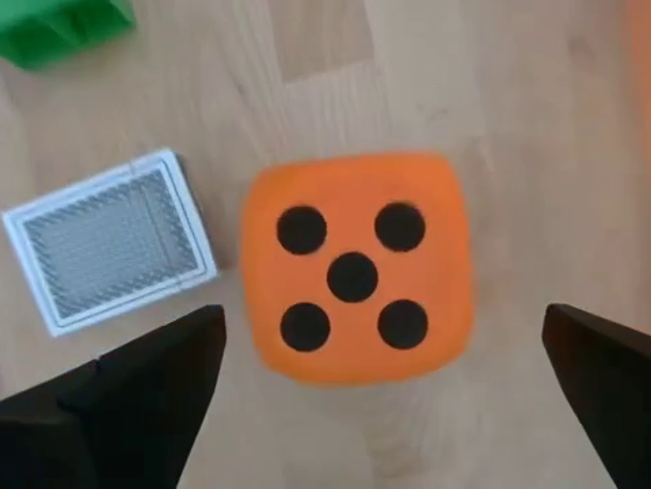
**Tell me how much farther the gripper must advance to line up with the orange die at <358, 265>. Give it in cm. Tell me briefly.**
The axial distance from the jaws to the orange die at <358, 265> is 3.8cm.

